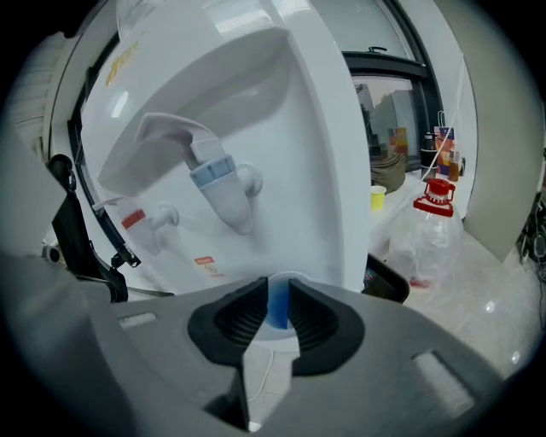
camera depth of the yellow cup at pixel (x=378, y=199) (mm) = 421
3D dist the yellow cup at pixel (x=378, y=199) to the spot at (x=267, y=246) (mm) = 502
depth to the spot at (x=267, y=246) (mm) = 142
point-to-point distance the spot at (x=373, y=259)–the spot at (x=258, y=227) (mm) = 543
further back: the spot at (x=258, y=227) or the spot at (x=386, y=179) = spot at (x=386, y=179)
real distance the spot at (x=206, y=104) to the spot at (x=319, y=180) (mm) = 100
